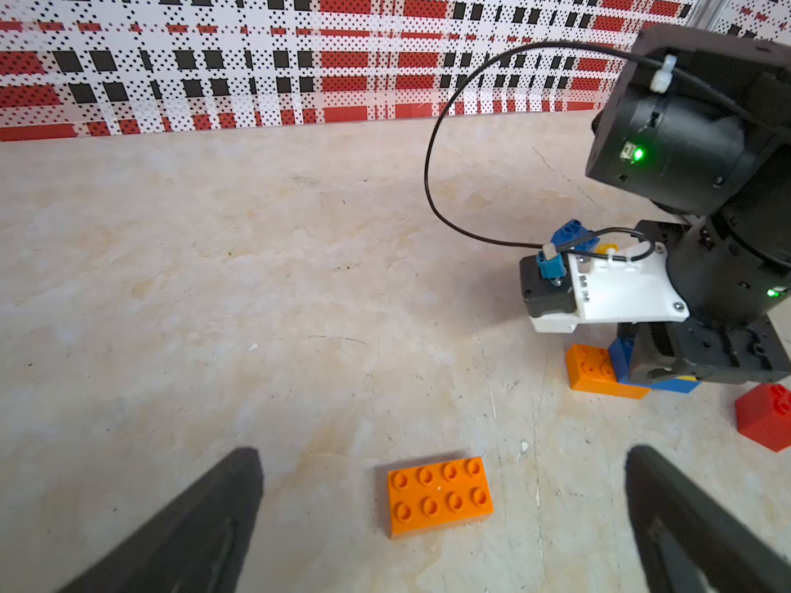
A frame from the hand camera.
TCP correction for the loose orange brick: 0.0 centimeters to the right and 14.4 centimeters down.
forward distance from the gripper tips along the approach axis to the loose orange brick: 8.2 centimeters.
